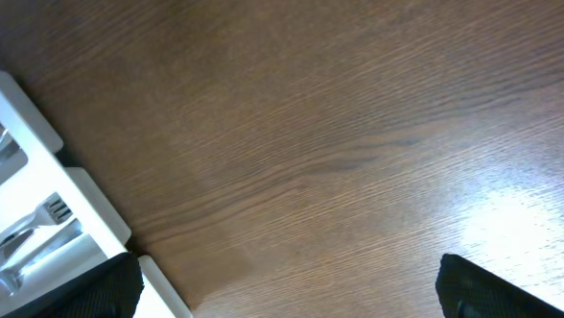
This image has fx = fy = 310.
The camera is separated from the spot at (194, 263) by 0.301m.
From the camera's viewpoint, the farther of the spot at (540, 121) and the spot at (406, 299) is the spot at (406, 299).
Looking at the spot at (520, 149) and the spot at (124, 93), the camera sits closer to the spot at (520, 149).
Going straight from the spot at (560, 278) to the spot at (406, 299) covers 0.124m.
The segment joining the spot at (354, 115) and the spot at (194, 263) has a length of 0.203m.
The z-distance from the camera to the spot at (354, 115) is 0.245m.
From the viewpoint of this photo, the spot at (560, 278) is 0.252m away.
